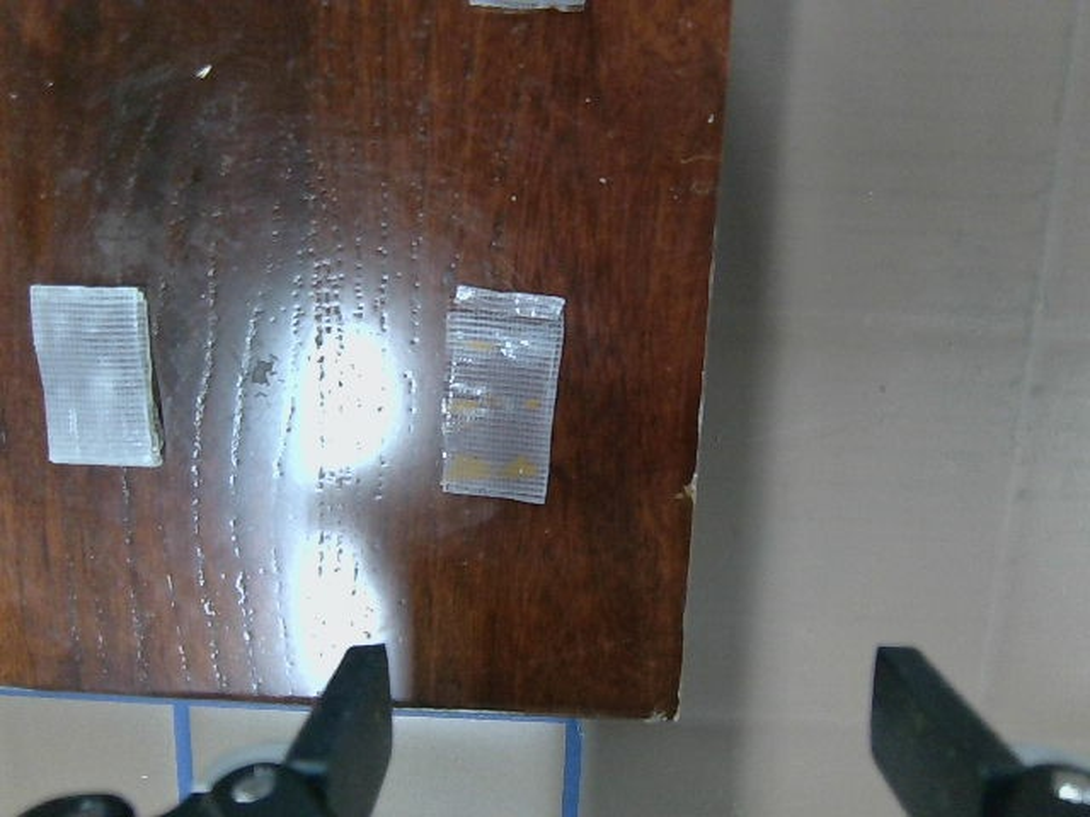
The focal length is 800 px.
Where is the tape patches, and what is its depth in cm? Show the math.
Location: (504, 417)
Endpoints: (487, 495), (509, 294)
Span in pixels = √((509 − 487)² + (495 − 294)²) = 202 px
Actual span ≈ 5.9 cm
Distance from the camera = focal length × actual span ÷ span in pixels = 800 × 5.9 ÷ 202 = 23.4 cm
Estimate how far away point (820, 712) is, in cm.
45.9
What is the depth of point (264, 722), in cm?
45.4
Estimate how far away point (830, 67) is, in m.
0.39
